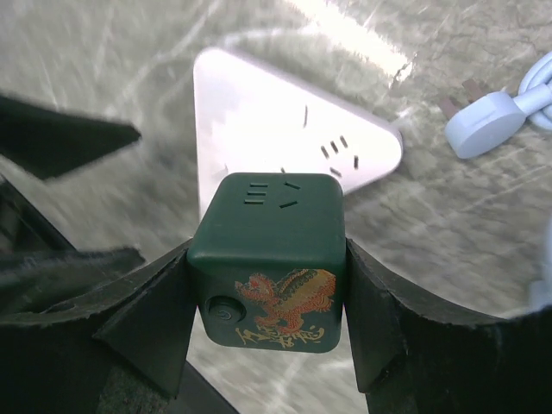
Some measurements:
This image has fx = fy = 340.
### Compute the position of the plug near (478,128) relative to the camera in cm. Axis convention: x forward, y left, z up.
16.8, -9.8, 3.8

